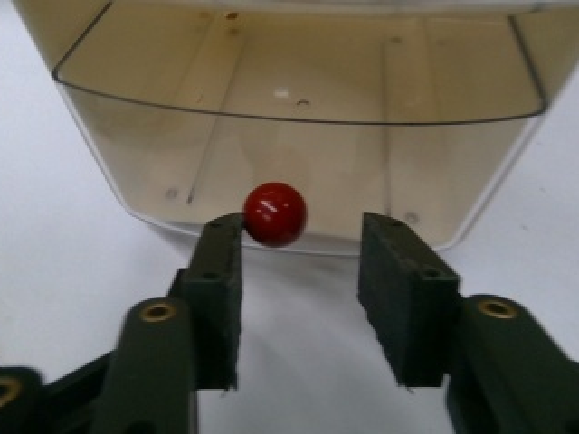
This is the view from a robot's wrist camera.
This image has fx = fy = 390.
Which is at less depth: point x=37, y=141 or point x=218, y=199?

point x=218, y=199

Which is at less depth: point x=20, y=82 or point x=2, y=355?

point x=2, y=355

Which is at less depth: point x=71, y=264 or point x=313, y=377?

point x=313, y=377

